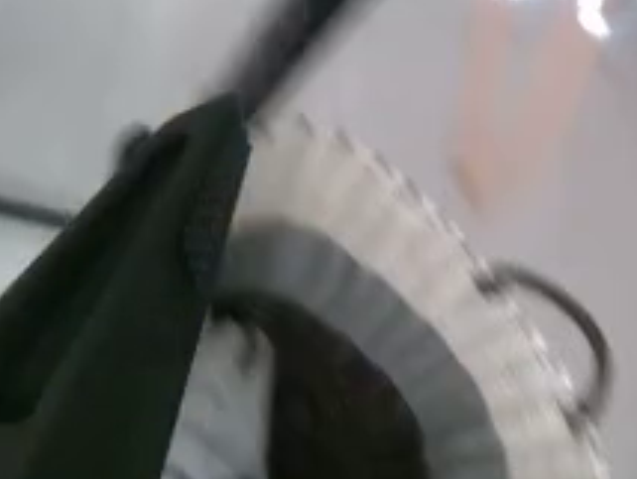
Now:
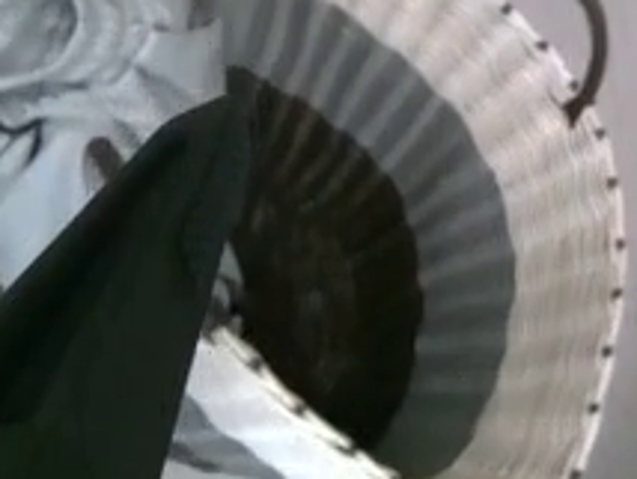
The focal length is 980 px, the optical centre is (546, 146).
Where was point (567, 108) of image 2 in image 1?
[569, 417]
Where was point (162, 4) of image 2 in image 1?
[219, 352]
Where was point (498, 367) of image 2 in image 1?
out of view
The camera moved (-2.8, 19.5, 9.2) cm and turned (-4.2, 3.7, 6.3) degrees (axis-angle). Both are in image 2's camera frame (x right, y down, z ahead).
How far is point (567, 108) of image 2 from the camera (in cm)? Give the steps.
Match in image 1: (569, 417)
Lens distortion: small
Corrected for the turn = (569, 417) rotated by (4.2, -3.7, -6.3) degrees = (531, 340)
Disparity in y = 340 - 108 = 232 px
Pixels from centre = 340 - 146 = 194 px
Depth = (focal length * move down - pixels from centre * move ahead) / disparity = (980 * 19.5 - 194 * 9.2) / 232 = (19110 - 1784.8) / 232 = 17325.2 / 232 = 74.7 cm
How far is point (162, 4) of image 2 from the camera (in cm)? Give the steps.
Match in image 1: (219, 352)
Lens distortion: small
Corrected for the turn = (219, 352) rotated by (4.2, -3.7, -6.3) degrees = (173, 320)
Disparity in y = 320 - 4 = 316 px
Pixels from centre = 320 - 146 = 174 px
Depth = (focal length * move down - pixels from centre * move ahead) / disparity = (980 * 19.5 - 174 * 9.2) / 316 = (19110 - 1600.8) / 316 = 17509.2 / 316 = 55.4 cm
